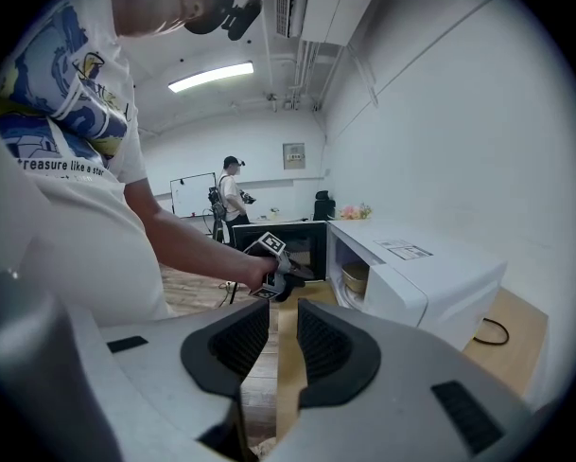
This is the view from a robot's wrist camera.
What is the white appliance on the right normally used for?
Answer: heating food
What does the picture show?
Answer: A person in a white T-shirt holds a handheld device near an open white microwave with a tan bowl inside, while another person stands in the background of a white room.
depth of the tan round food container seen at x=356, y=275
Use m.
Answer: about 0.41 m
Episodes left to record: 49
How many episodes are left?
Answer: 49 episodes
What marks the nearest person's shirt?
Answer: a colourful graphic and lettering
